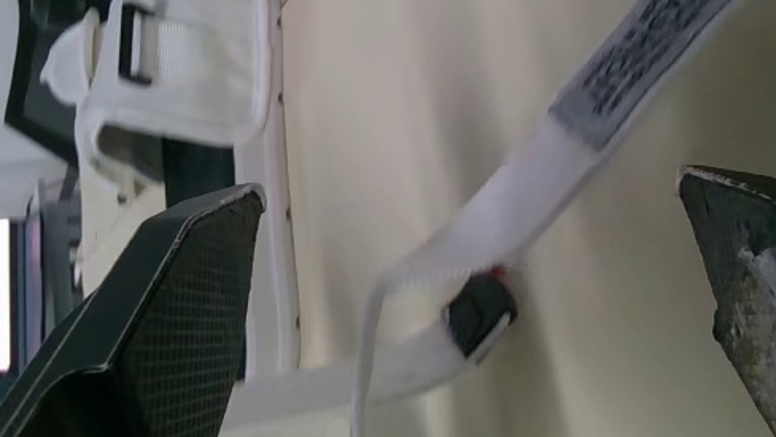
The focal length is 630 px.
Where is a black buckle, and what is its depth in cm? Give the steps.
Position in the image: (481, 313)
Endpoints: (454, 344), (505, 284)
Apparent span = √((505 − 454)² + (344 − 284)²) = 79 px
Actual span ≈ 1.9 cm
Distance = focal length × actual span ÷ apparent span = 630 × 1.9 ÷ 79 = 15.2 cm
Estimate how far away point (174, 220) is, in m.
0.078
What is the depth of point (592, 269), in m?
0.127
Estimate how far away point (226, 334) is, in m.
0.084
